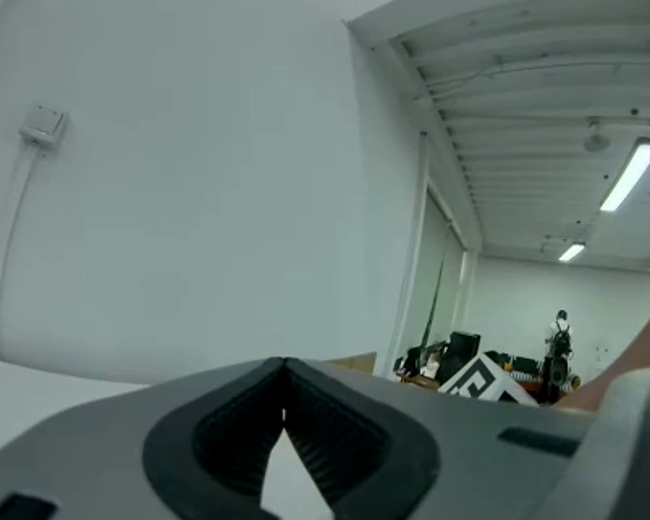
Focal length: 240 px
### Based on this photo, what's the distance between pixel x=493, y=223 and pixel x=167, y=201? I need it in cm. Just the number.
418.6

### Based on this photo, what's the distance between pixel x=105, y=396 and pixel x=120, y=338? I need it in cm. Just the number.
14.9

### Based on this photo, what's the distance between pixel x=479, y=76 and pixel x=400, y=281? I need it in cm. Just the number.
147.2

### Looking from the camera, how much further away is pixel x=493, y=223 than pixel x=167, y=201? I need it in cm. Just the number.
293.9

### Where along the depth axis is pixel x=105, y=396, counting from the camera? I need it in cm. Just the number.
32.2

